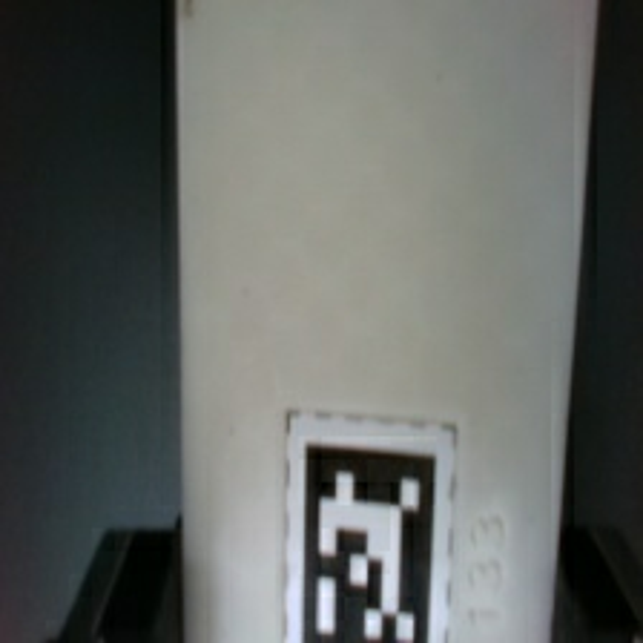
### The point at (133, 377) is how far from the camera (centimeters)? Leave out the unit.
10.3

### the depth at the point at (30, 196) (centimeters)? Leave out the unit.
10.0

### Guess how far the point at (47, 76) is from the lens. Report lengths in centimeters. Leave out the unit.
9.7

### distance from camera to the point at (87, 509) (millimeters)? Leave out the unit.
106

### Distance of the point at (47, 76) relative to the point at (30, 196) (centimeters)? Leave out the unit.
1.5

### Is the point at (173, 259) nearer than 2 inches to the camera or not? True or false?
False.

